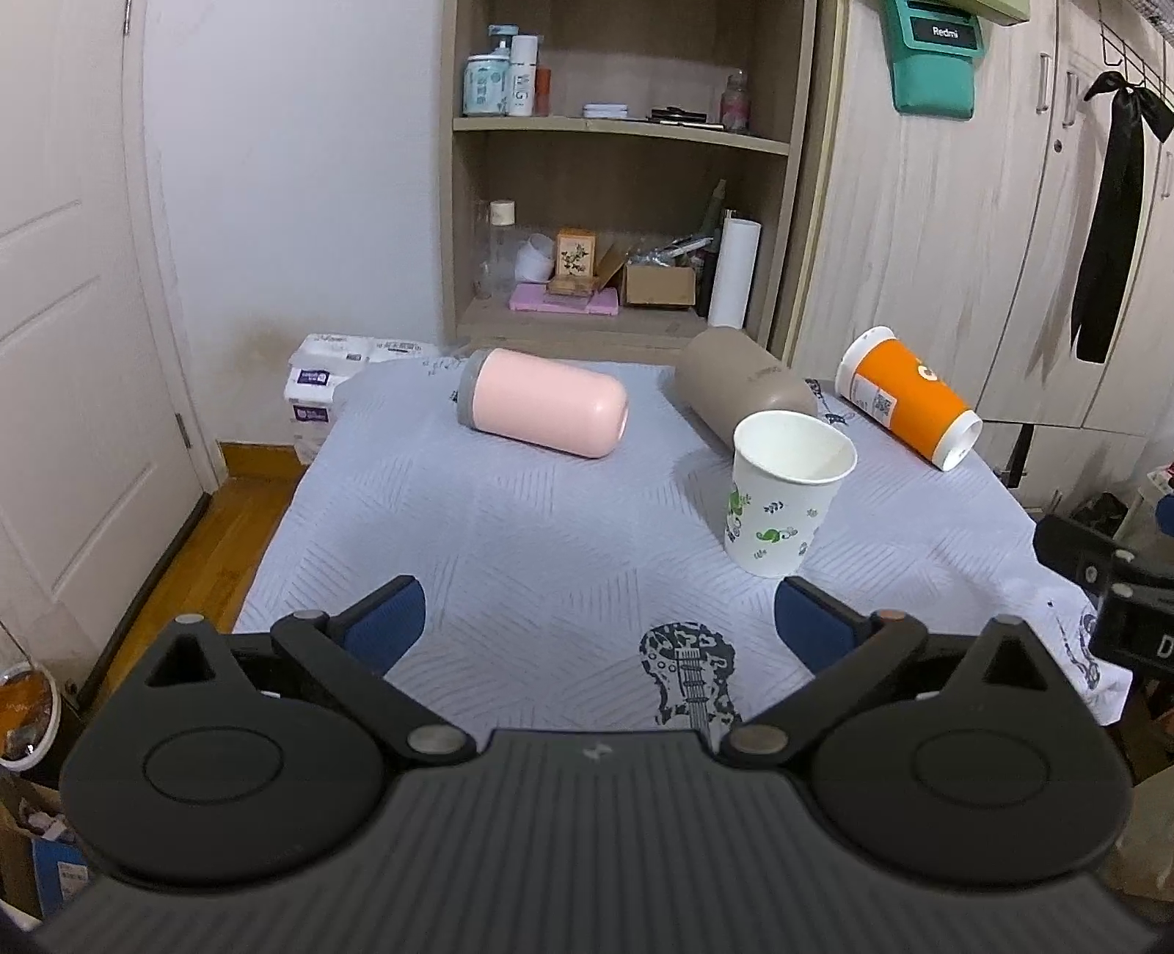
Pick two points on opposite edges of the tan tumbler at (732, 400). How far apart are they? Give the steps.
Actual size ≈ 7.4 cm
Edges: (707, 426), (774, 357)
Size in pixels = √((774 - 707)² + (426 - 357)²) = 96 px
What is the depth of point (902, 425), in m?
0.436
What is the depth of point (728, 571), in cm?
31.4
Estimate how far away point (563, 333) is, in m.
0.801
